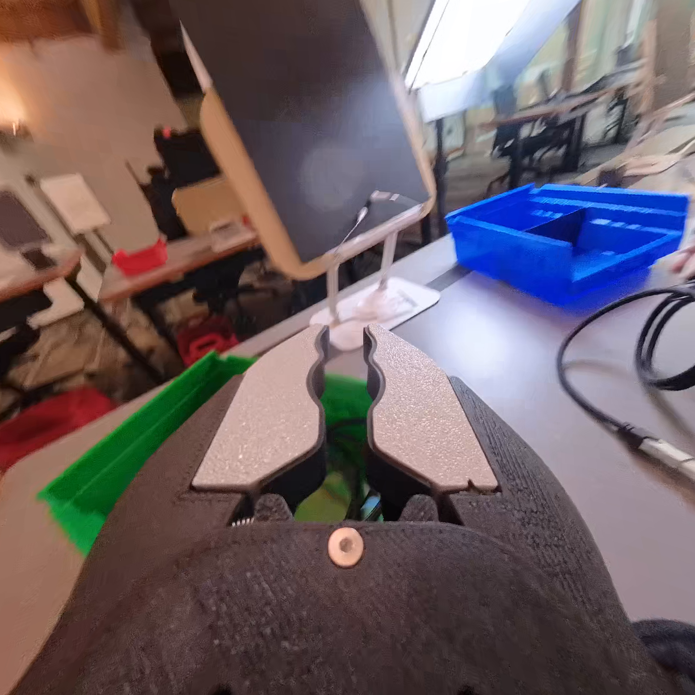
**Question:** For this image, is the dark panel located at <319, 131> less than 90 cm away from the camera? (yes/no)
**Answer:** Yes.

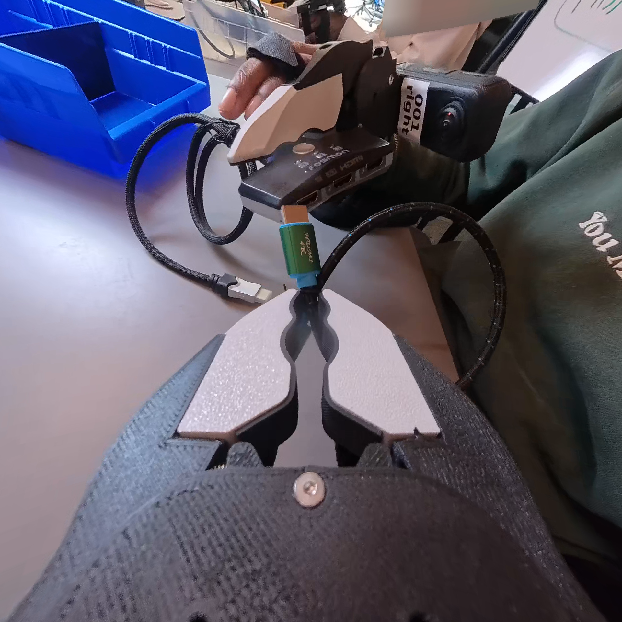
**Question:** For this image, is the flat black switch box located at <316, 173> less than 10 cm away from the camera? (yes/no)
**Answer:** No.

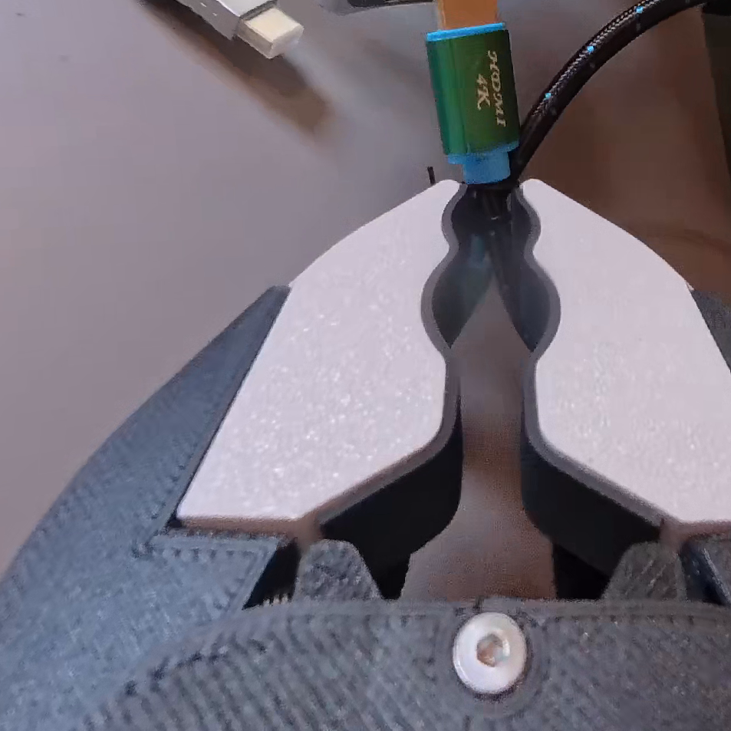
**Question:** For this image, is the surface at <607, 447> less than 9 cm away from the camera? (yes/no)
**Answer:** Yes.

